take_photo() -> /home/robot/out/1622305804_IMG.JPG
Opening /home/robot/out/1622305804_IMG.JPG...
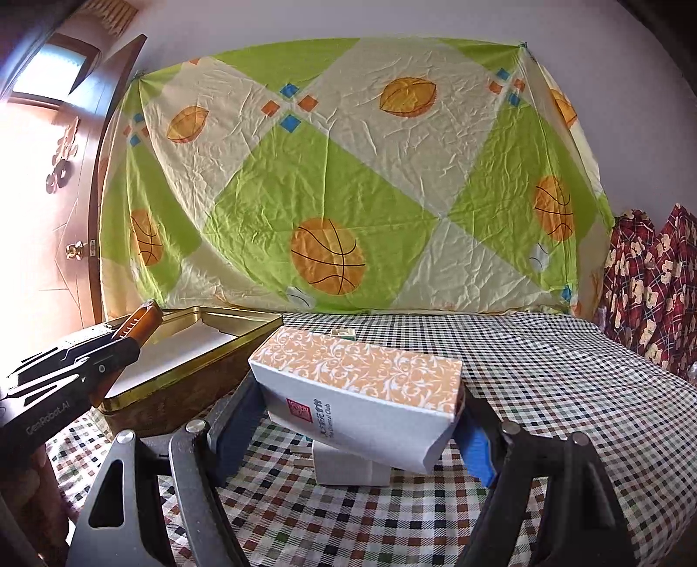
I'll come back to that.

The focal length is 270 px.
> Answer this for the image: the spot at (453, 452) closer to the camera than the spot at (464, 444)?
no
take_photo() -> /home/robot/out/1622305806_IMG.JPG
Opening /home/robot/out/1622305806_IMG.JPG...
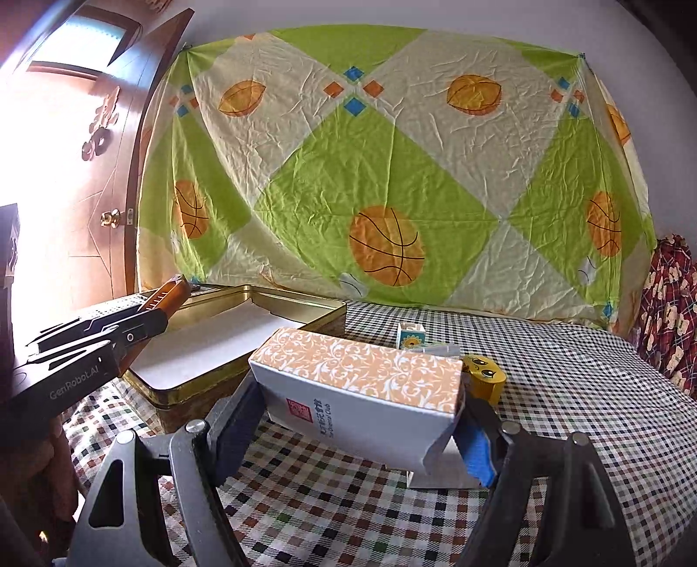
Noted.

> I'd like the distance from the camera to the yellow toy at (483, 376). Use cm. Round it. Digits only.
22
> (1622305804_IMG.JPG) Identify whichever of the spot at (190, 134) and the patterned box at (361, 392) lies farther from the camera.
spot at (190, 134)
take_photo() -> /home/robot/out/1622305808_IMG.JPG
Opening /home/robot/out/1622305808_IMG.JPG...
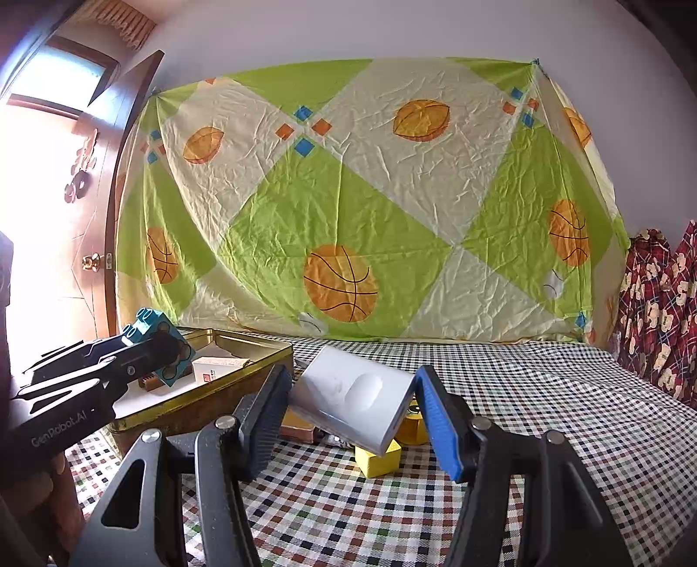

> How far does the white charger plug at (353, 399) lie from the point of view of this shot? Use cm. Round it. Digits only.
10
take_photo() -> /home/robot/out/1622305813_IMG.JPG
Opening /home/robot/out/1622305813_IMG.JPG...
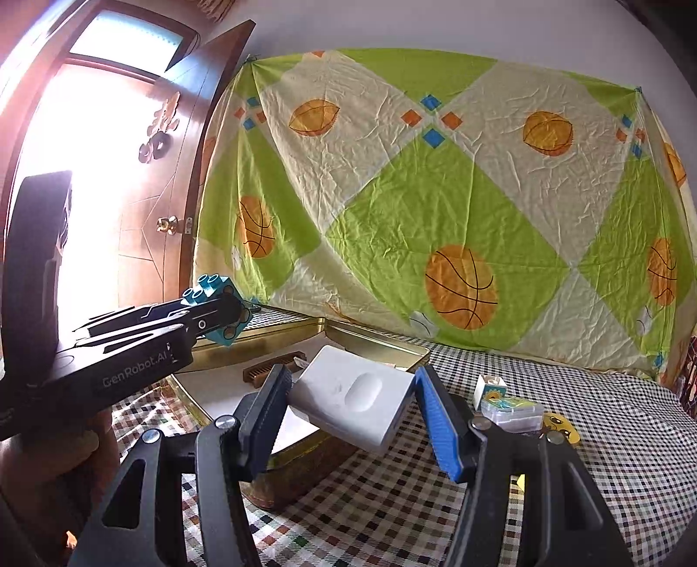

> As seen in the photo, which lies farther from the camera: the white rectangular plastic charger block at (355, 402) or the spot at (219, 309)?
spot at (219, 309)
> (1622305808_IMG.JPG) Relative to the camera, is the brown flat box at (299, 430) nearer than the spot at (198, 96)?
yes
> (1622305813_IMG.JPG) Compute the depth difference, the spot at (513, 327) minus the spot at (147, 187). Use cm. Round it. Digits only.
-34
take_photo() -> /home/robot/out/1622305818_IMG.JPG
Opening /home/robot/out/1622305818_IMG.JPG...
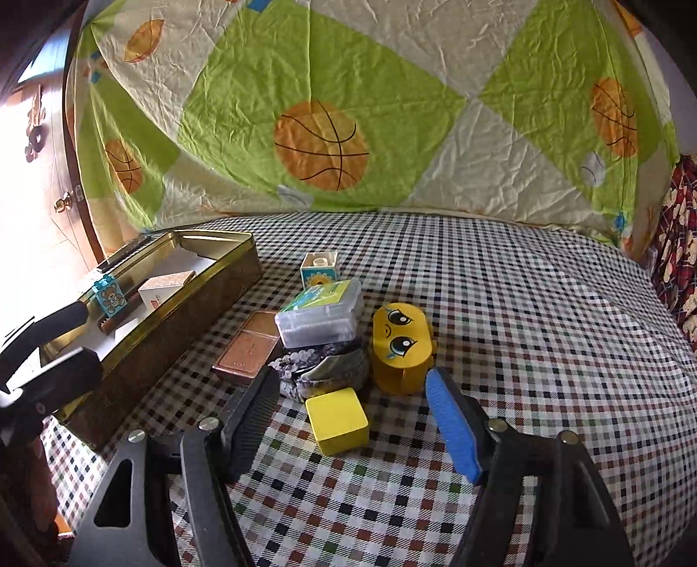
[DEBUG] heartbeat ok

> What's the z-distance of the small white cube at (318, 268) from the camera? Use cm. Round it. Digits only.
23
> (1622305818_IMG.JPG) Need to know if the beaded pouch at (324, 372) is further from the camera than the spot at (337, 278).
no
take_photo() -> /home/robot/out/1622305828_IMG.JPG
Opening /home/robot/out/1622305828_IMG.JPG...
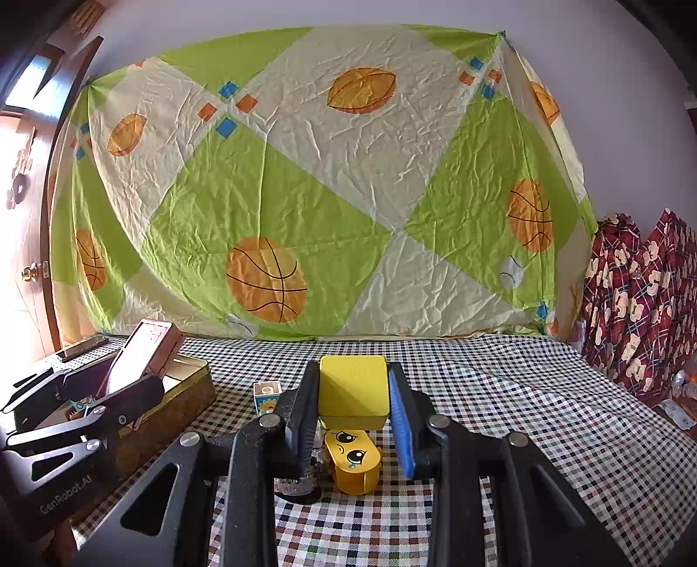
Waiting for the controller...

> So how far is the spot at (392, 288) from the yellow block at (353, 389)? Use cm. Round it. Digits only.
39
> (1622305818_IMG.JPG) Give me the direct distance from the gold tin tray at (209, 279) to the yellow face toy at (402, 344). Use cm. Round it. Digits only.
19
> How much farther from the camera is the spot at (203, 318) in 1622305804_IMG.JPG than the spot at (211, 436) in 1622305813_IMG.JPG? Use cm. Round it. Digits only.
37
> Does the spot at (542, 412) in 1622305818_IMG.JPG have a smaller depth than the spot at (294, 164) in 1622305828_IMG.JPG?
yes
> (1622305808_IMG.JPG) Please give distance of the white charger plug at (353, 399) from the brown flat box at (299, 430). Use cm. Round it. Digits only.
15
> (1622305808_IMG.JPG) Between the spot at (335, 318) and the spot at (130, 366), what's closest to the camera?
spot at (130, 366)
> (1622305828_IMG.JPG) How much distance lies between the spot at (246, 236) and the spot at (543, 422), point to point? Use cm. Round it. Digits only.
54
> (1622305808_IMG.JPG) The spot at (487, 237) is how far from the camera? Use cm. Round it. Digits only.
50
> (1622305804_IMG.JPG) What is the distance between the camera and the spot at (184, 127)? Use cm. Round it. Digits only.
49
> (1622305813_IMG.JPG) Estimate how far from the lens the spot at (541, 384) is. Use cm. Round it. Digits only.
36
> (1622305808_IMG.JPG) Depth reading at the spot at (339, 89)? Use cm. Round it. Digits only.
50
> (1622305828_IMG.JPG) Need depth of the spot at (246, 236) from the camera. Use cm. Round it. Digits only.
45
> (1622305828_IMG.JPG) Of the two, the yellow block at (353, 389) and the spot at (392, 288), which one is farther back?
spot at (392, 288)
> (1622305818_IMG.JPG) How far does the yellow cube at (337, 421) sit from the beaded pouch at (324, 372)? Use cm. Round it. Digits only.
3
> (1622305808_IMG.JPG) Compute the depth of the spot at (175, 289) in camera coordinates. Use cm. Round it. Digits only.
61
